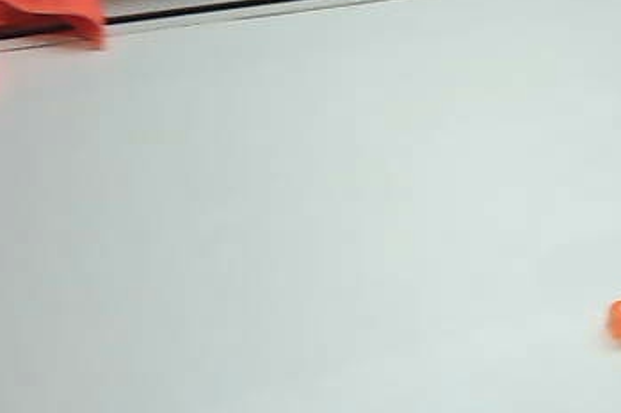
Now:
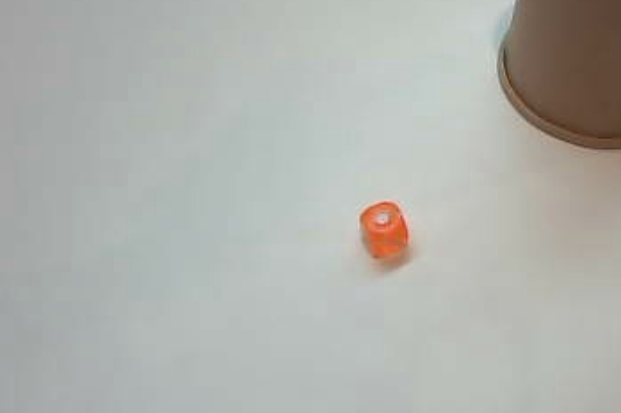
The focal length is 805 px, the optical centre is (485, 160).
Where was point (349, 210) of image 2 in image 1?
[605, 307]
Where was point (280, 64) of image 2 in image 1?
[562, 206]
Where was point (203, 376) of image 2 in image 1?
[500, 387]
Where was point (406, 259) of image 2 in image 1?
out of view
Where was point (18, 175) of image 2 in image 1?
[387, 240]
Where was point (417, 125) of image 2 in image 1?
out of view
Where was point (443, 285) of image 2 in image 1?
out of view
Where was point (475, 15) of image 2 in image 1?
out of view
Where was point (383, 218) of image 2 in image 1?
out of view
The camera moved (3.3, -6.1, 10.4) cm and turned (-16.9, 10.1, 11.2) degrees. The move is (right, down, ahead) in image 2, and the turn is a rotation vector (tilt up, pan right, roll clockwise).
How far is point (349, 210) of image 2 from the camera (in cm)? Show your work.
Same point in image 1: (605, 307)
Lens distortion: small
Corrected for the turn = (605, 307) rotated by (16.9, -10.1, -11.2) degrees = (464, 56)
Shift in y = 56 - 210 = -154 px
Pixels from centre = 56 - 160 = -104 px
Depth = (focal length * move down - pixels from centre * move ahead) / shift = (805 * (-6.1) - (-104) * 10.4) / (-154) = (-4910.5 - (-1081.6)) / (-154) = -3828.9 / (-154) = 24.9 cm
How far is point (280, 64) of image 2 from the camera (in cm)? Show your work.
Same point in image 1: (562, 206)
Lens distortion: small
Corrected for the turn = (562, 206) rotated by (16.9, -10.1, -11.2) degrees = (404, -36)
Shift in x = 404 - 280 = 124 px
Pixels from centre = 404 - 485 = -81 px
Depth = (focal length * move right - pixels from centre * move ahead) / shift = (805 * 3.3 - (-81) * 10.4) / 124 = (2656.5 - (-842.4)) / 124 = 3498.9 / 124 = 28.2 cm
